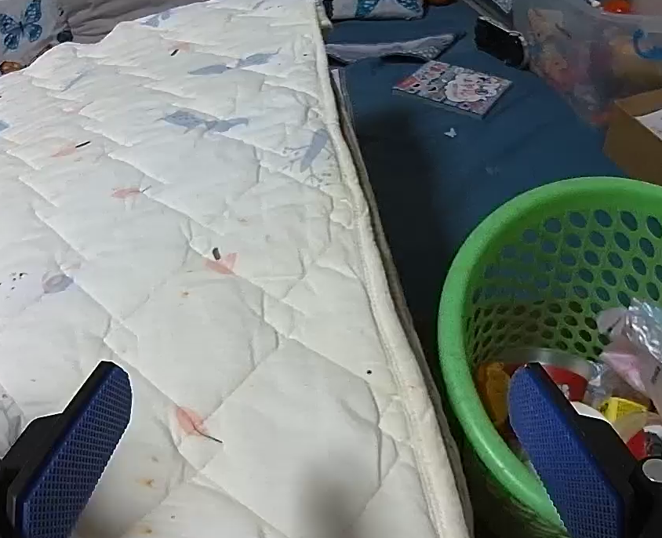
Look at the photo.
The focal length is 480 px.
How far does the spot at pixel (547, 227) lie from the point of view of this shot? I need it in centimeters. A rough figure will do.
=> Around 33 cm.
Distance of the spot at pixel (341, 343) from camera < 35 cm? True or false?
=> True.
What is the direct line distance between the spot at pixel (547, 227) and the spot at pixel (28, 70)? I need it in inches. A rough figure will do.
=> Around 27 in.
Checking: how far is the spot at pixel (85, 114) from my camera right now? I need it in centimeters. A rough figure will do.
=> Around 42 cm.
